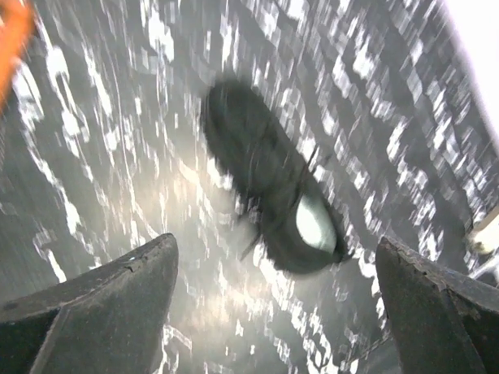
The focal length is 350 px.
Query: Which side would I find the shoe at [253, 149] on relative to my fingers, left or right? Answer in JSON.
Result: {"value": "left"}
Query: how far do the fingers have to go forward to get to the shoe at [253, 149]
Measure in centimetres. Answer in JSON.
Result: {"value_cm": 22.8}
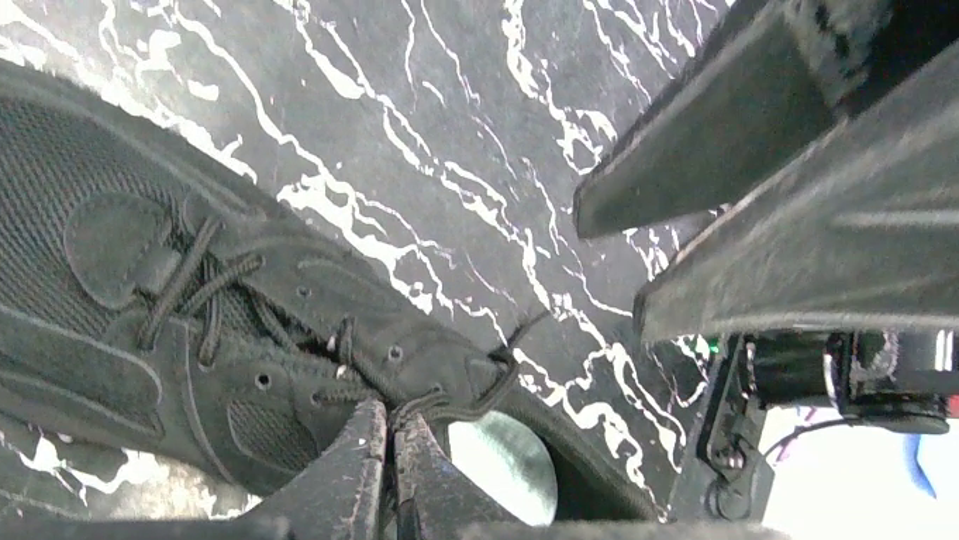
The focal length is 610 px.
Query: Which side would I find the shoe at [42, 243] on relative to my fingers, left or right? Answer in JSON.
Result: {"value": "left"}
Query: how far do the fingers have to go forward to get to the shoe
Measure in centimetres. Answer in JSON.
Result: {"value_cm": 2.8}
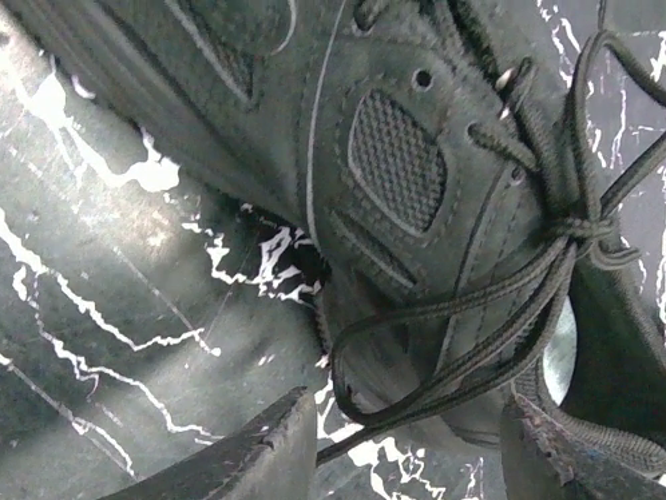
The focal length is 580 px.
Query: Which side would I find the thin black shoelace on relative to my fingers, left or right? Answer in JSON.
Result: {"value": "right"}
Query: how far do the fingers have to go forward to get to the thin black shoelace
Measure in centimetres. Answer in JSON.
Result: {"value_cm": 1.7}
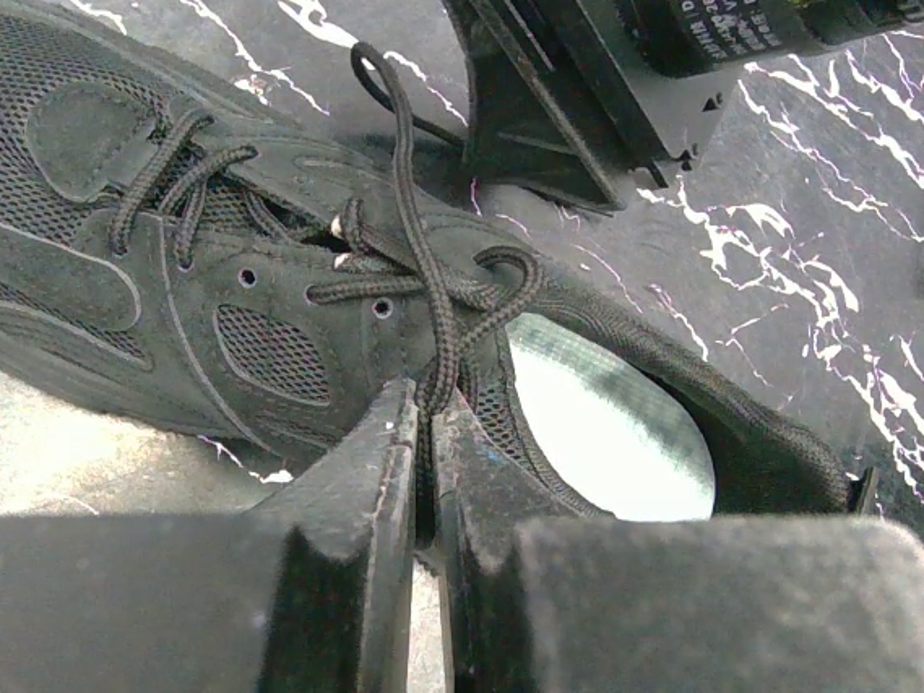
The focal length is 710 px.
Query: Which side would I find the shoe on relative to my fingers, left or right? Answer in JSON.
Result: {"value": "left"}
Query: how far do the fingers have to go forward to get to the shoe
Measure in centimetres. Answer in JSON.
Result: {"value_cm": 2.5}
